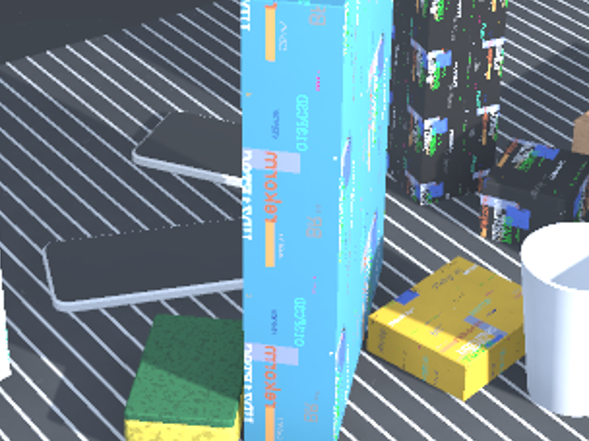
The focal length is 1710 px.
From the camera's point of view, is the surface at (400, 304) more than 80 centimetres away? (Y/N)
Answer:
Y.
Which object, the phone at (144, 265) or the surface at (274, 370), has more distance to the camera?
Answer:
The phone at (144, 265).
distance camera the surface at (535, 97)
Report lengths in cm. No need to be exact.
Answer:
136 centimetres.
